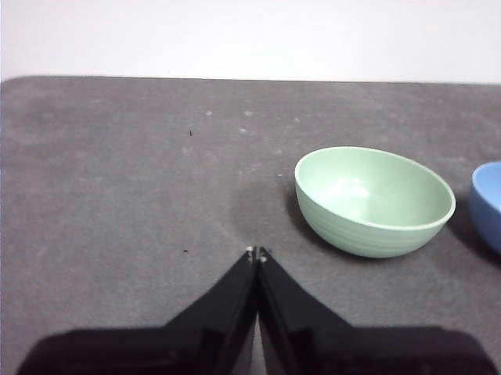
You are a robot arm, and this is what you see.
Input: Moving the blue bowl at (486,179) which way, right or left, would make it less off-centre in the picture?
[A] right [B] left
Output: [B]
Input: A vertical line starts at the photo's centre and slides sideways. To reach a side edge without ever crossing the pale green bowl at (374,203), which way should it slide, right or left?
[A] left [B] right
Output: [A]
Input: Reading the photo left to right like a line of English text, do you come to the blue bowl at (486,179) before or after the photo's centre?
[A] after [B] before
Output: [A]
